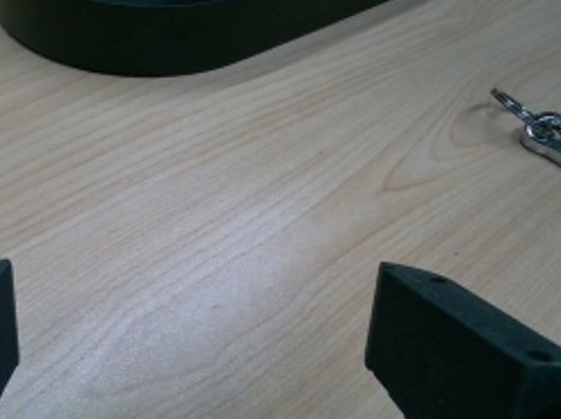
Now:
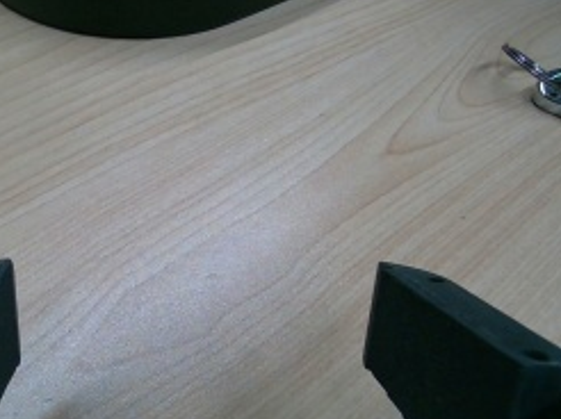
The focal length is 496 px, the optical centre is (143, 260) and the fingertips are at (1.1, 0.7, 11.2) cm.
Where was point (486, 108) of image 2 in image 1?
[477, 148]
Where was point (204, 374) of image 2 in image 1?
[209, 401]
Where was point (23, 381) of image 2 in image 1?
[37, 406]
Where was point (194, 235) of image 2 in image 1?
[200, 267]
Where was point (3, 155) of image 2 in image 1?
[18, 188]
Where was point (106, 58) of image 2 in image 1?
[116, 94]
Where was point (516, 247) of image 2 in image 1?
[506, 282]
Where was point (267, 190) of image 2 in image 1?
[270, 224]
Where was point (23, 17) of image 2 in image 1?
[37, 54]
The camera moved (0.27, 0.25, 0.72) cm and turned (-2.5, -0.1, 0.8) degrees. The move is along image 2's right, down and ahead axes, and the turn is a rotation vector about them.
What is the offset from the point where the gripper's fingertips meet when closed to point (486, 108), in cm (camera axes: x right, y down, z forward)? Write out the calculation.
Match in image 1: (477, 148)
Lens distortion: small, but the point shifts too little to triangulate reliably
Estimated depth ~ 18.5 cm
Right of the camera ~ 13.0 cm
Down from the camera ~ -5.8 cm
From the fingertips = (right, down, depth) - fingertips = (13.0, -5.8, 18.5) - (1.1, 0.7, 11.2) = (11.9, -6.5, 7.3) cm
Is that point where the fingertips would close? no
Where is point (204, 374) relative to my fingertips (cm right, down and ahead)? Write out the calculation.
Match in image 1: (209, 401)
Lens distortion: small
With the camera's turn undone = (209, 401) rotated by (2.5, 0.1, -0.8) degrees = (211, 377)
Parallax in x = 211 - 204 = 7 px, too small to triangulate
Estimated depth ~ 12.1 cm
Right of the camera = (x - centre x) * depth / focal length = (204 - 143) * 12.1 / 496 = 1.5 cm
Down from the camera = (y - centre y) * depth / focal length = (374 - 260) * 12.1 / 496 = 2.8 cm
From the fingertips = (right, down, depth) - fingertips = (1.5, 2.8, 12.1) - (1.1, 0.7, 11.2) = (0.4, 2.1, 0.9) cm
Is that point where the fingertips would close? no
